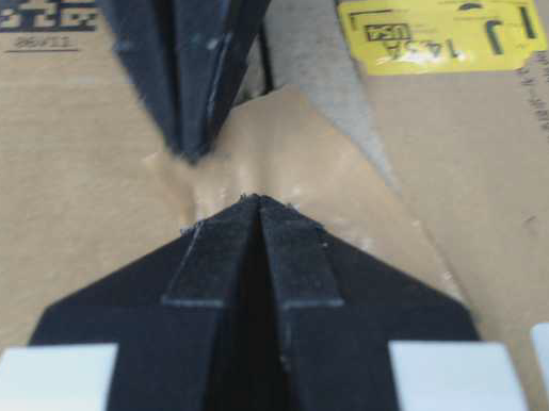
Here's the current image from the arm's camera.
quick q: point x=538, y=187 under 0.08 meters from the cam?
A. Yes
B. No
B

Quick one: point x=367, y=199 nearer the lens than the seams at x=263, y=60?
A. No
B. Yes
B

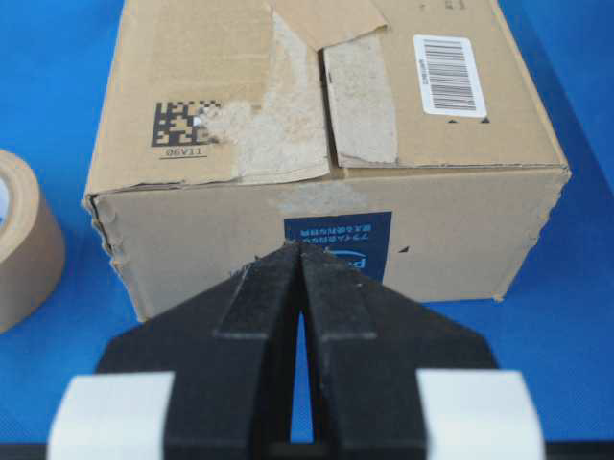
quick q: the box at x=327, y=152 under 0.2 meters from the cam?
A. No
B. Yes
A

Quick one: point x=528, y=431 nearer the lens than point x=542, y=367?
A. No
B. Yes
B

